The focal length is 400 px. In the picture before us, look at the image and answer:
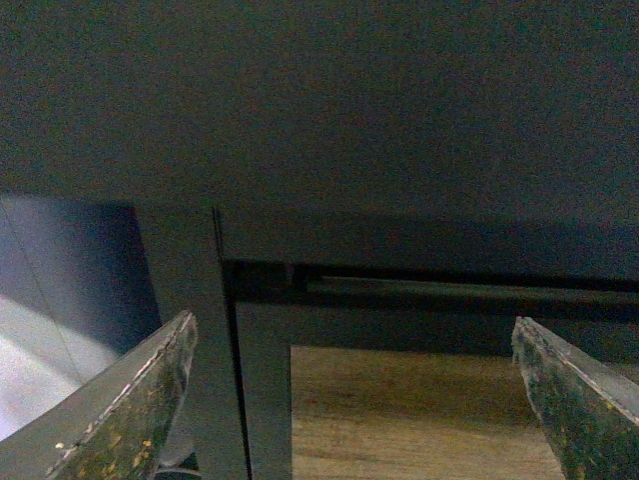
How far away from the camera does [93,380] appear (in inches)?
2.88

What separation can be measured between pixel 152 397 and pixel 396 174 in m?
0.100

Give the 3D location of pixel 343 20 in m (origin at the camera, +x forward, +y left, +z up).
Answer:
(0.115, -0.007, 0.065)

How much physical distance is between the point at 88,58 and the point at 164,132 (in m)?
0.031

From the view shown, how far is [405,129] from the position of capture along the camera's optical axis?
0.130 meters

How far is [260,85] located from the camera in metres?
0.126

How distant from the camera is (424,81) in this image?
12.3 cm

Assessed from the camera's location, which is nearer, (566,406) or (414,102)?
(566,406)

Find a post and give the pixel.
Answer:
(185, 301)

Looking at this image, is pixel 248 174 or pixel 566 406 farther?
pixel 248 174

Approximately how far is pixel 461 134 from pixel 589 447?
0.305 feet

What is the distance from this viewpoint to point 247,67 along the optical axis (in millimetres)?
123

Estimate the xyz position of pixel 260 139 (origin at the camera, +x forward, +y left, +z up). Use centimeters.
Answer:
(13.4, 2.0, 3.5)

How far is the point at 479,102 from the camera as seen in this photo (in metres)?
0.125

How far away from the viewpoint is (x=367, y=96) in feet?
0.413

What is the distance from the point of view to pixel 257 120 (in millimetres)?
131
